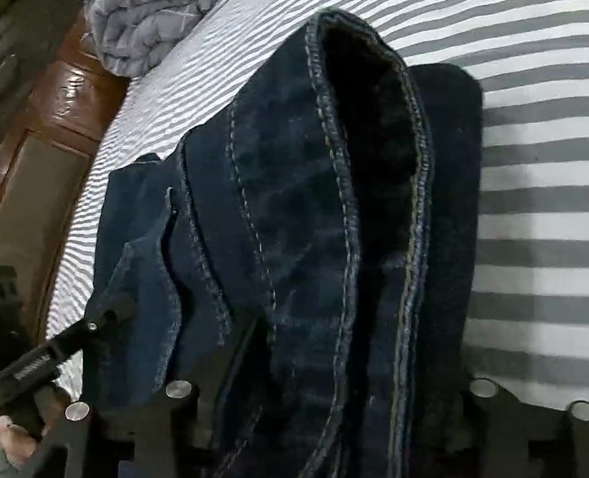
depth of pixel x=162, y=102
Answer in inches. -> 23.2 in or so.
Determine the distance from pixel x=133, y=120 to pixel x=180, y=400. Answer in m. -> Just about 0.838 m.
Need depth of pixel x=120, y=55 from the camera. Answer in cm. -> Looks like 86.0 cm.
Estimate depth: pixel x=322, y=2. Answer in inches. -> 11.2 in from the camera.
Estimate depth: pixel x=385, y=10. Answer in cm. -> That's 20.9 cm.
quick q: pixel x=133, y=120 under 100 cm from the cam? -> Yep.
